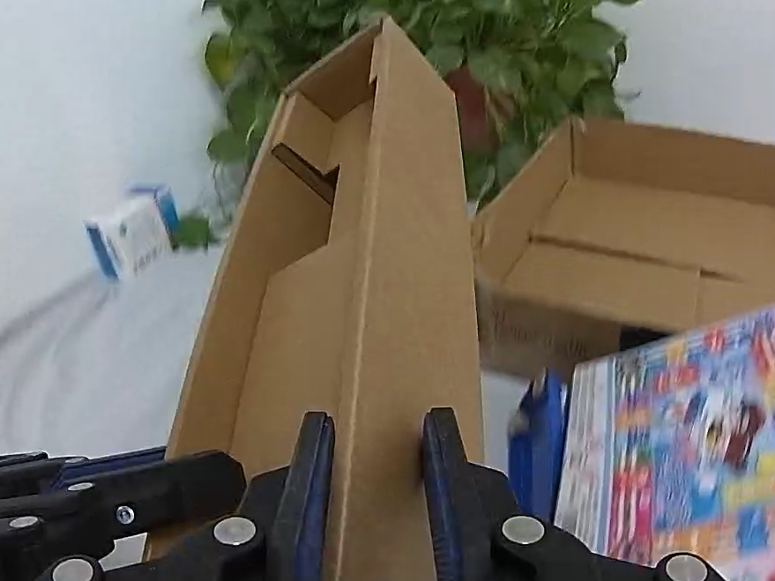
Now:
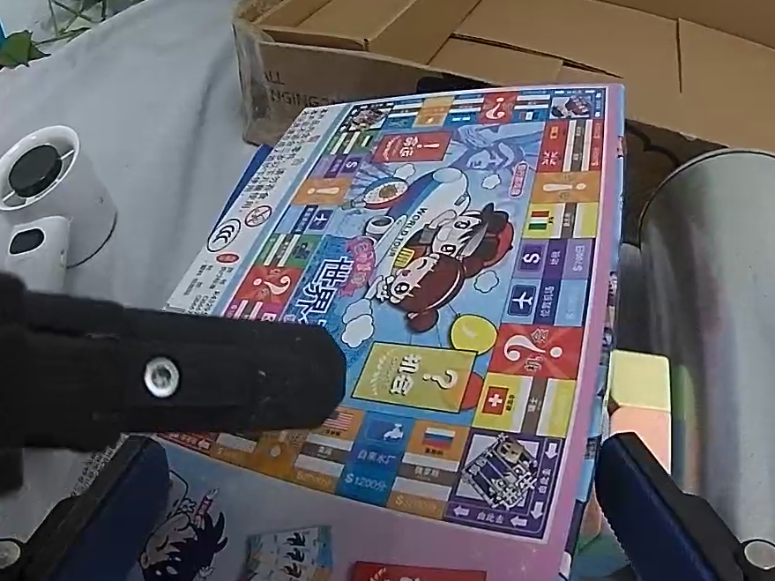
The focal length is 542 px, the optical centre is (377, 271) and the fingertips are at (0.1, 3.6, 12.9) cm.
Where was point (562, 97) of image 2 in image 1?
[749, 325]
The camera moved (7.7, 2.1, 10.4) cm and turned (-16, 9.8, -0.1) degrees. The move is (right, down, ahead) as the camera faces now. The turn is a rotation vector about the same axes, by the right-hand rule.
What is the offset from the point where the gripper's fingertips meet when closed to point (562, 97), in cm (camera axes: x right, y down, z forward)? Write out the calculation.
Same point in image 1: (749, 325)
Lens distortion: too large to triangulate
Depth by eye ≈ 16.9 cm
Right of the camera ≈ 6.2 cm
Down from the camera ≈ -5.9 cm
From the fingertips = (right, down, depth) - fingertips = (6.2, -5.9, 16.9) - (0.1, 3.6, 12.9) = (6.1, -9.5, 4.0) cm
Between the fingers? no
